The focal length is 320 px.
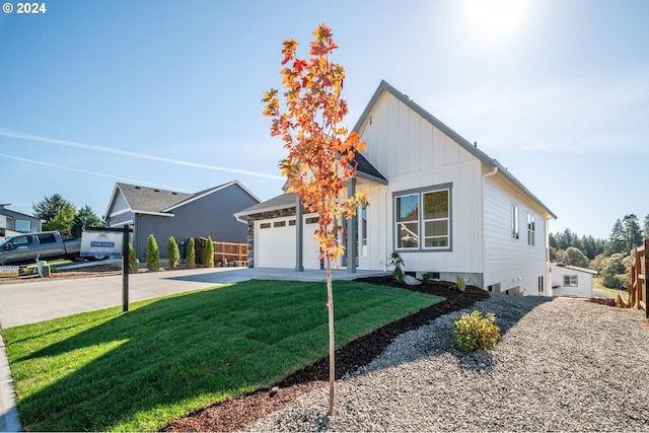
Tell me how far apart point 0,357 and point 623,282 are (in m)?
51.5

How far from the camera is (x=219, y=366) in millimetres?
3467

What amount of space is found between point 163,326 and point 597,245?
92.3m

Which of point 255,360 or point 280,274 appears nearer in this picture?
point 255,360

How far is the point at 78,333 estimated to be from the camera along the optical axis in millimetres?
5387

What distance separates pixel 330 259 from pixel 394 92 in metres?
8.47

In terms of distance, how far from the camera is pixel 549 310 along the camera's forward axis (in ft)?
21.3

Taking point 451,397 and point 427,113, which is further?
point 427,113

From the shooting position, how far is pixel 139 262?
20078mm

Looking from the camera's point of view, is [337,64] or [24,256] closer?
[337,64]

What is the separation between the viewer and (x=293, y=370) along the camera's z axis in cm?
338

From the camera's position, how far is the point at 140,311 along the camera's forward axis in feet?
21.3

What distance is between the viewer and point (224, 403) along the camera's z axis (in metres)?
2.84

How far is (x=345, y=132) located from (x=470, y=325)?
2865mm

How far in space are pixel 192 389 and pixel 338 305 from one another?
9.46 feet

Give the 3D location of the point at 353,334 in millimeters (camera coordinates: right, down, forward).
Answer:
(382, 1554, 4254)

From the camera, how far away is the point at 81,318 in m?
6.41

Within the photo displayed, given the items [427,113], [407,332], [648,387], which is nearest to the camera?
[648,387]

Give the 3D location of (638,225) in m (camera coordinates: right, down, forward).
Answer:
(55.92, 1.63, 57.38)

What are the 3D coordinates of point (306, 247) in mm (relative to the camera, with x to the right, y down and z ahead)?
(-697, 1236, 12656)

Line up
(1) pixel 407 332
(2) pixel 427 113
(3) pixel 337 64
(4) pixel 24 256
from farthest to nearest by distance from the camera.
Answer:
(4) pixel 24 256 > (2) pixel 427 113 > (1) pixel 407 332 > (3) pixel 337 64

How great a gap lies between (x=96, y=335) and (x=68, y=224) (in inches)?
1430

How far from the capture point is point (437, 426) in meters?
2.47
